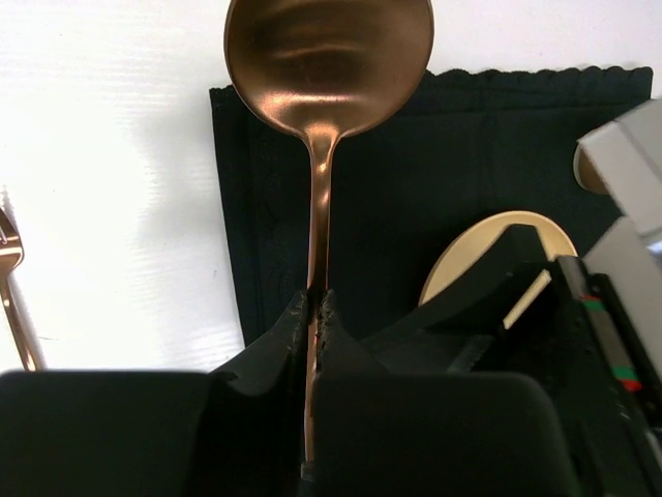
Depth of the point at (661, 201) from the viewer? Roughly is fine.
Approximately 9 centimetres

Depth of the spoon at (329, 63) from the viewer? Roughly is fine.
Approximately 13 centimetres

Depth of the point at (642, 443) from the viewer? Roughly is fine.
Approximately 10 centimetres

